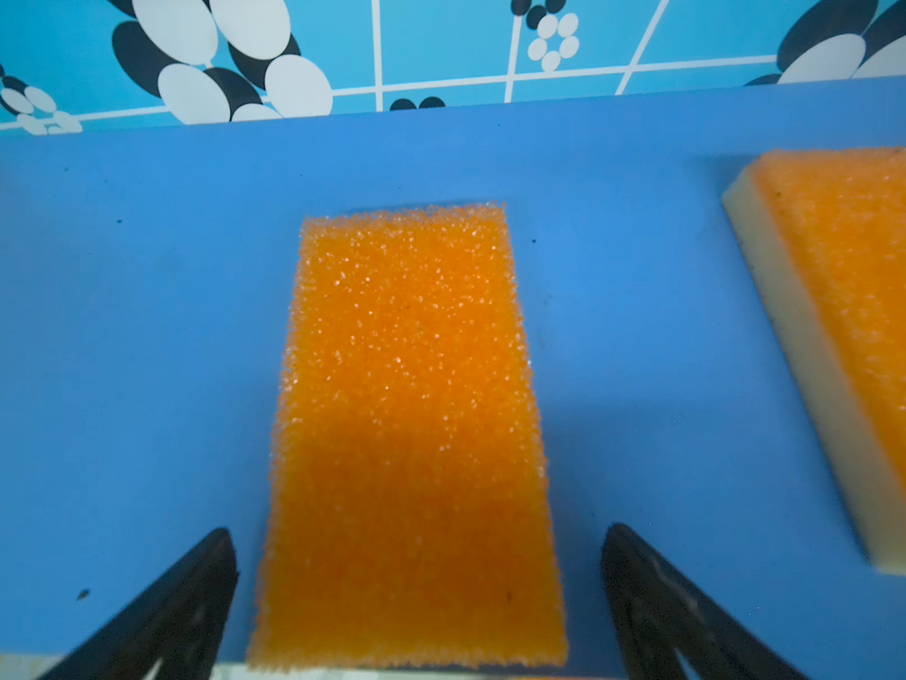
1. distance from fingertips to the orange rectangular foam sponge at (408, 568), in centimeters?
0.9
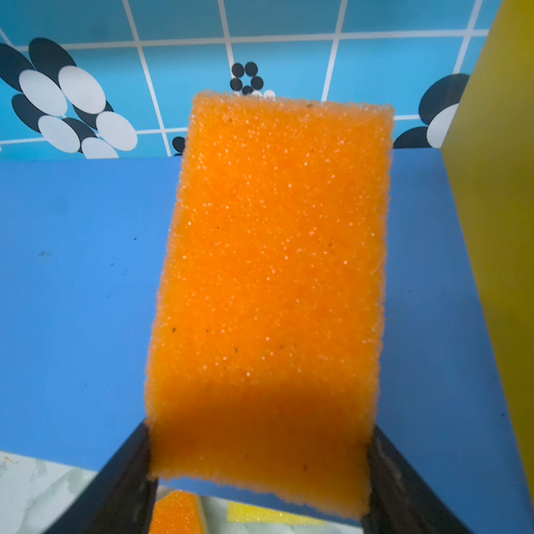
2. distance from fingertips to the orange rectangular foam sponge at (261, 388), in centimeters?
2.3
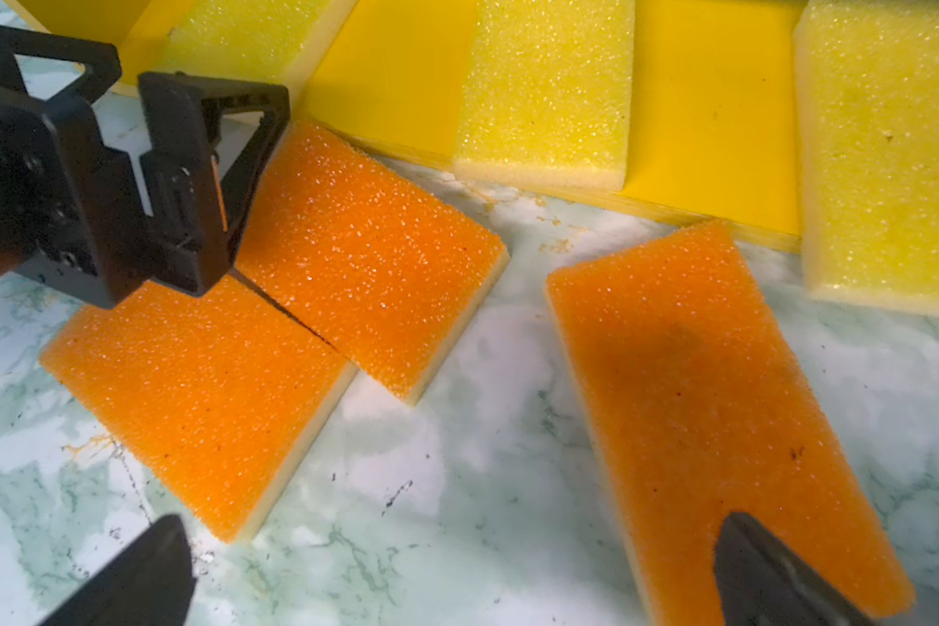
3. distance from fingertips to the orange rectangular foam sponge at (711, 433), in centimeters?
11.8
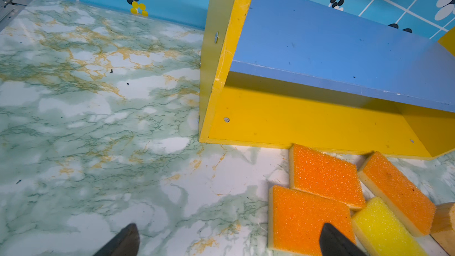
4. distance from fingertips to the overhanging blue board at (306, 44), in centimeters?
22.8
